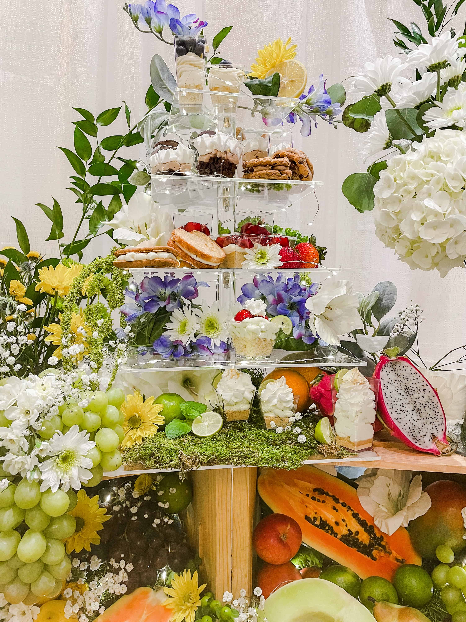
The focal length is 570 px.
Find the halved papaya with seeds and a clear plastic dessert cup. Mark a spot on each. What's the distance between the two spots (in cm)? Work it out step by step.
Halved papaya with seeds: at (335, 520), depth ≈ 71.8 cm
Clear plastic dessert cup: at (351, 424), depth ≈ 71.6 cm
Gap across the image ≈ 12.4 cm
Depth gap = 71.8 - 71.6 = 0.2 cm
Total distance = sqrt(gap across the image^2 + depth gap^2) = sqrt(12.4^2 + 0.2^2) = 12.4 cm
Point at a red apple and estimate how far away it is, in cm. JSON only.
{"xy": [277, 538], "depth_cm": 70.4}
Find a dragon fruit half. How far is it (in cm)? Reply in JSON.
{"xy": [411, 406], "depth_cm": 74.2}
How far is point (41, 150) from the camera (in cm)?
98.0
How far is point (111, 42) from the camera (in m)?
0.97
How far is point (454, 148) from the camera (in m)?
0.59
